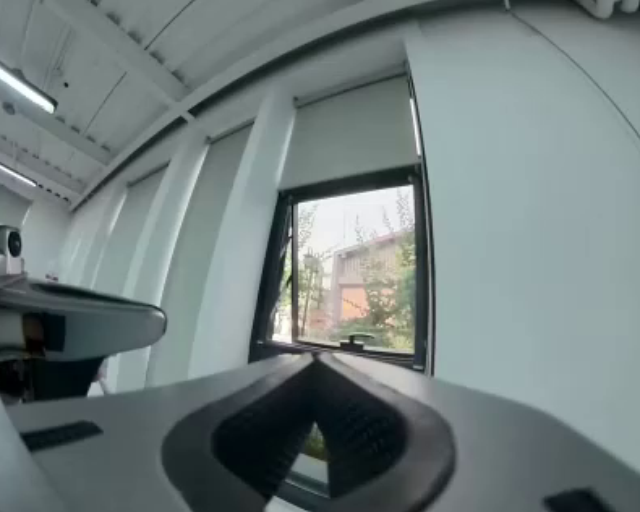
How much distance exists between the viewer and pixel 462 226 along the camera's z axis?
0.584 metres

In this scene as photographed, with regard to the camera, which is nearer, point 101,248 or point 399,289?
point 399,289

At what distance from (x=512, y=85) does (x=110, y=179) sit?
4471 mm

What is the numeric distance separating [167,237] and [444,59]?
1.943 m

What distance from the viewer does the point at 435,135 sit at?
2.298 feet

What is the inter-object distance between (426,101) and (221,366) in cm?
131.0

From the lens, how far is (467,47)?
2.459ft

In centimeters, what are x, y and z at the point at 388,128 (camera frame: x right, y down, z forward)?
(33.5, -61.9, 107.8)

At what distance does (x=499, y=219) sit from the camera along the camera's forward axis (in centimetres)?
54.1

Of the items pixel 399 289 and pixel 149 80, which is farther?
pixel 149 80

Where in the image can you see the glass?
[358, 271]

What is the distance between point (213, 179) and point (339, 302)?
1280mm

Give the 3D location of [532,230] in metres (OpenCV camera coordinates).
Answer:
(0.528, -0.052, 0.494)

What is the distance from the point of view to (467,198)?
597 mm

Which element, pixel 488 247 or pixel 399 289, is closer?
pixel 488 247

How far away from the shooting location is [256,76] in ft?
4.924

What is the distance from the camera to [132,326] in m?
0.126

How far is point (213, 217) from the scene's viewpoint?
59.25 inches
